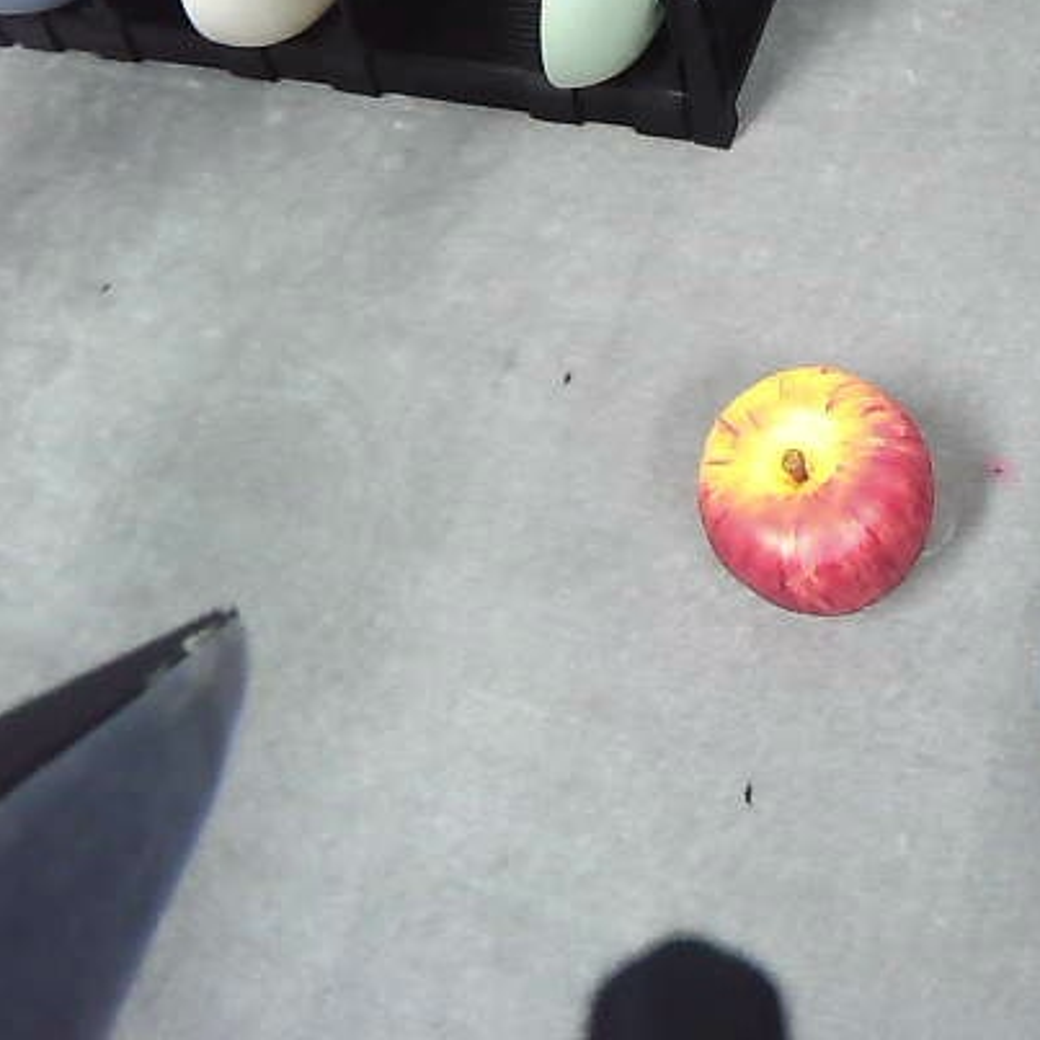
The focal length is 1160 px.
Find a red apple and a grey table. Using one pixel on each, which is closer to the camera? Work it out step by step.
Red apple: at (821, 491), depth ≈ 33.0 cm
Grey table: at (473, 496), depth ≈ 41.9 cm
Compare the depths: 33.0 < 41.9
Closer: red apple
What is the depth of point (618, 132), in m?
0.487
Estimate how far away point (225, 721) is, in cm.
12.1
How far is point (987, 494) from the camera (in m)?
0.385
